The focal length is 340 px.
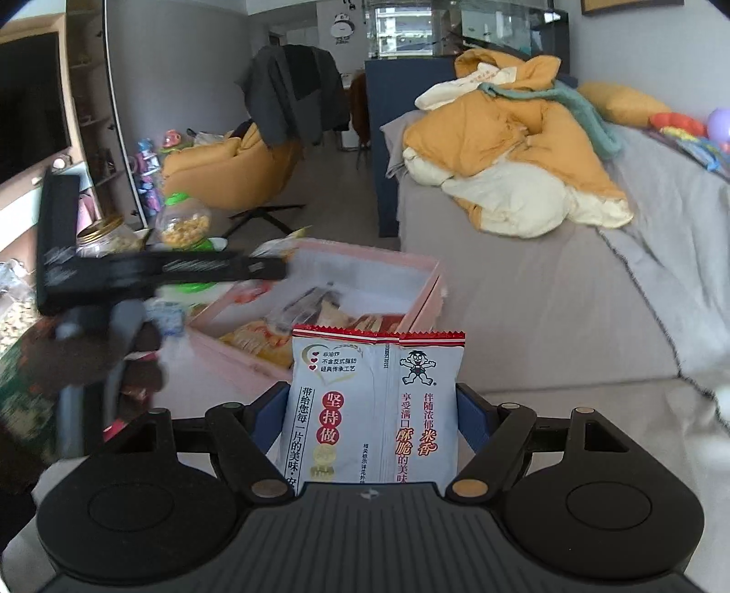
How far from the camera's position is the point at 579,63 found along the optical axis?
1020 millimetres

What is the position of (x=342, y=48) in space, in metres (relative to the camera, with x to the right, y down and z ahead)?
(-0.388, -3.741, 3.850)

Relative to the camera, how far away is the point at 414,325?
31.1 cm

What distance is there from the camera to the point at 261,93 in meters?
1.139

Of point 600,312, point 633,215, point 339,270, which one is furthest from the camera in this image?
point 633,215

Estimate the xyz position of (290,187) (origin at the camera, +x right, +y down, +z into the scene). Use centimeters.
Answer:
(-62.8, -95.7, 254.7)

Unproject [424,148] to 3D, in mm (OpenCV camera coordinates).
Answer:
(164, -471, 918)

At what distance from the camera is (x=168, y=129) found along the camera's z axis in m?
2.611

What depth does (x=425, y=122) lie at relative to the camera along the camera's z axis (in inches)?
36.12

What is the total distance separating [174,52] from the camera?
7.684 ft

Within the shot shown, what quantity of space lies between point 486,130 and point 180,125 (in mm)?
3355

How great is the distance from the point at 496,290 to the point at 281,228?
153.8 centimetres

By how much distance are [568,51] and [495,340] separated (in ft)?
5.207

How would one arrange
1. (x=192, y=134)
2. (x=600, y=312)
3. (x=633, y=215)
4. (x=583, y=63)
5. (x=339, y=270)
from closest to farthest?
(x=339, y=270)
(x=600, y=312)
(x=633, y=215)
(x=583, y=63)
(x=192, y=134)

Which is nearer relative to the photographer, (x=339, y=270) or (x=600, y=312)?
(x=339, y=270)

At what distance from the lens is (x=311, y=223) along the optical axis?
1.958m

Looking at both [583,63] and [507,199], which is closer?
[507,199]

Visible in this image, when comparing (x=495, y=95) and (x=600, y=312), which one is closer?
(x=600, y=312)

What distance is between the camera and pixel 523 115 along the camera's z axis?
84.1 centimetres

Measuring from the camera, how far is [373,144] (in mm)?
1460

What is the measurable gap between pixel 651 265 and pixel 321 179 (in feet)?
8.318

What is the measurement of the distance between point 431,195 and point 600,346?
2.192 feet

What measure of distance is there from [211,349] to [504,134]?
875mm
